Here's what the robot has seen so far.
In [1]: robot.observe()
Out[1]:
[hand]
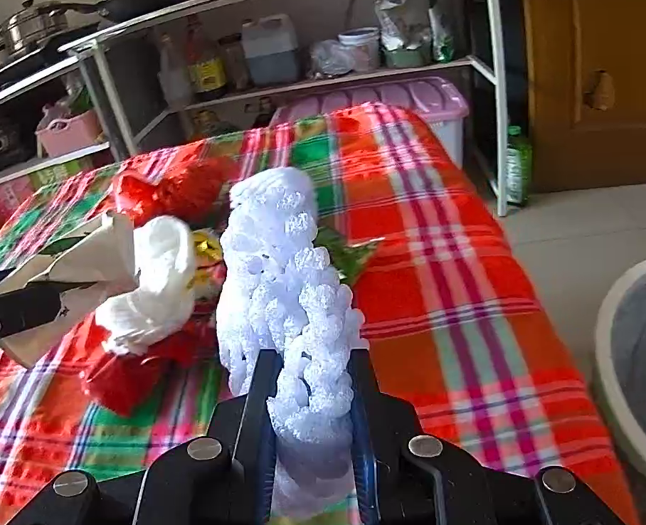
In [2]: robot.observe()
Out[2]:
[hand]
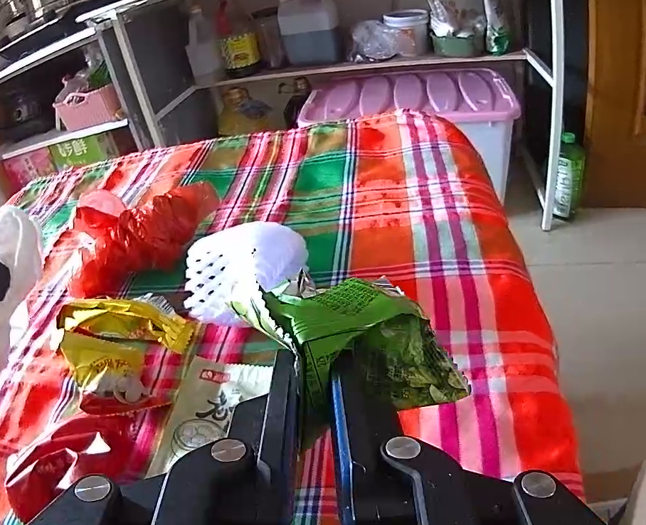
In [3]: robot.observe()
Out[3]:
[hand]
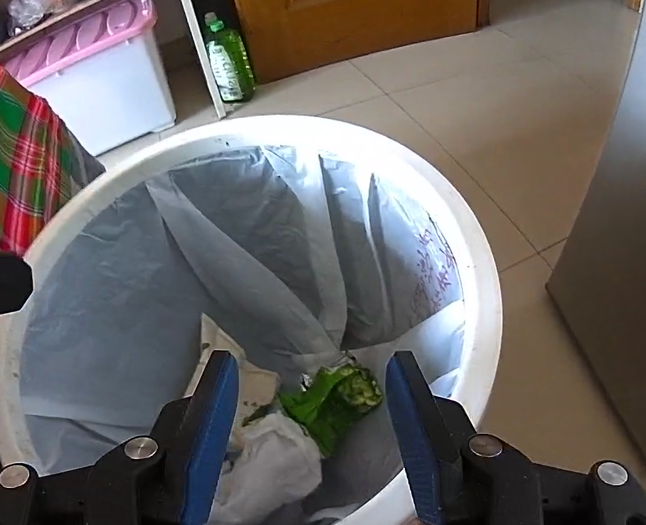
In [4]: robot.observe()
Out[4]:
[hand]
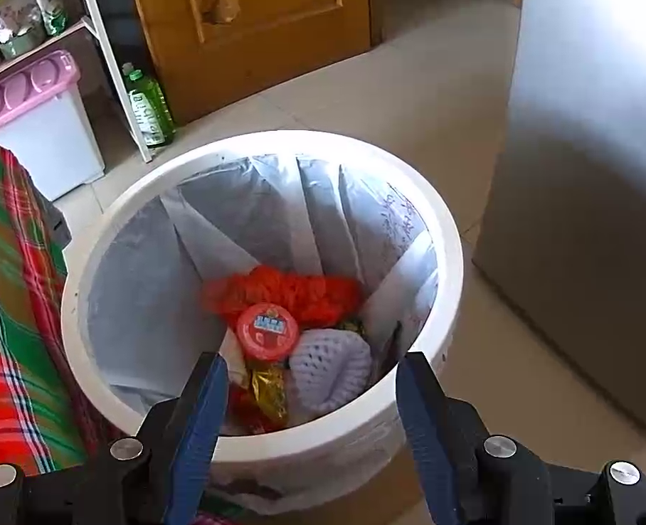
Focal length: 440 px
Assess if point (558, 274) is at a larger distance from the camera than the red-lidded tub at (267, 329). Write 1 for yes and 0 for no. 1
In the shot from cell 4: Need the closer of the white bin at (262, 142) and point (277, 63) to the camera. the white bin at (262, 142)
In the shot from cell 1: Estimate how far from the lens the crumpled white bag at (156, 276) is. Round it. 24 centimeters
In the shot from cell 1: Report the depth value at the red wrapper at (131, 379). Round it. 24 centimeters
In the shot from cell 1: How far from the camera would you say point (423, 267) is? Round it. 28 centimeters
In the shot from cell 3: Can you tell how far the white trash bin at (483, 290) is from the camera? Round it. 16 centimeters
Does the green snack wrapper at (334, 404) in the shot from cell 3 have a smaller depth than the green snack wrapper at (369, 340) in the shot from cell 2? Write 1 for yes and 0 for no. 0
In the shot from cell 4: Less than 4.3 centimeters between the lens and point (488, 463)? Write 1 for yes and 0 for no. 0
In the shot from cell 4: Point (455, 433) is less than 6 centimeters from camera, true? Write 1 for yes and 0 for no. 0
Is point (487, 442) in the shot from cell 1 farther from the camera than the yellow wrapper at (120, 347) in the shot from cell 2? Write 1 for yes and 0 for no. 0
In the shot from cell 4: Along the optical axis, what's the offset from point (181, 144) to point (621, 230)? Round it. -72 centimeters
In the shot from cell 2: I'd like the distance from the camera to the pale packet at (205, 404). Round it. 21 centimeters
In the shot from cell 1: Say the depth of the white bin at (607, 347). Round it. 25 centimeters
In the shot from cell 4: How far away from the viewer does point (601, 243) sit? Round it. 49 centimeters
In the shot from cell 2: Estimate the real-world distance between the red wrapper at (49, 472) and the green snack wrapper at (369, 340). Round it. 18 centimeters
